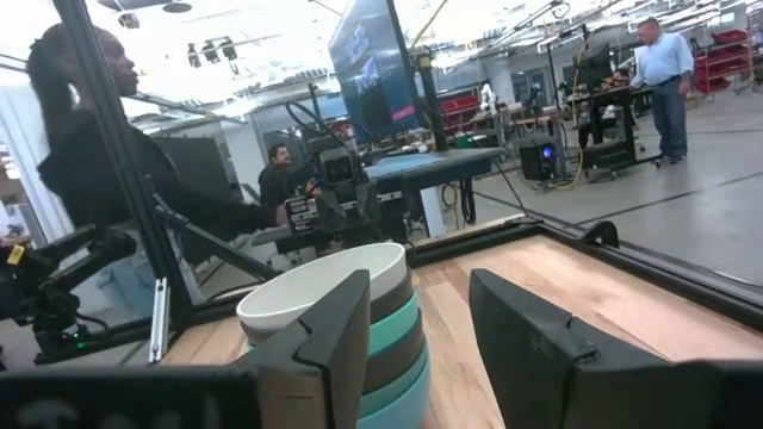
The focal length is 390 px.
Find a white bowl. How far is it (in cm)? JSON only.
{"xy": [284, 297], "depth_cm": 37.1}
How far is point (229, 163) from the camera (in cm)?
496.4
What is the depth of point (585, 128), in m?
4.68
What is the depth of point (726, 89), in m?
5.35
